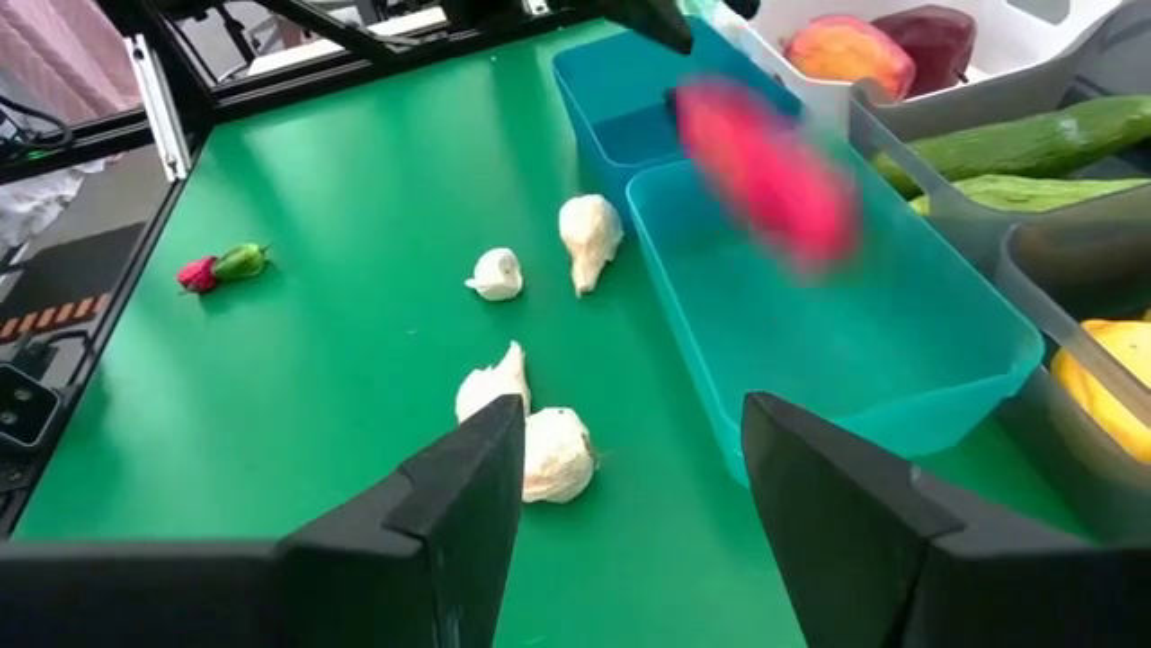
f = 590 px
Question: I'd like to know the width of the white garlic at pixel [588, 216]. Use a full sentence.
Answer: A grasp on the white garlic at pixel [588, 216] requires a jaw opening of about 3.8 cm.

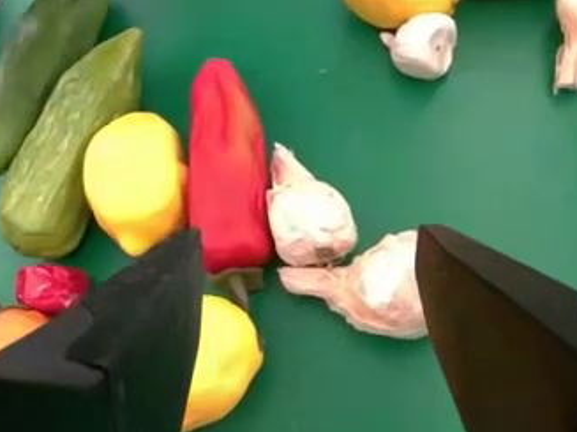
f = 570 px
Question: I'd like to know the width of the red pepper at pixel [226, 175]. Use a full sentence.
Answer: A grasp on the red pepper at pixel [226, 175] requires a jaw opening of about 3.6 cm.

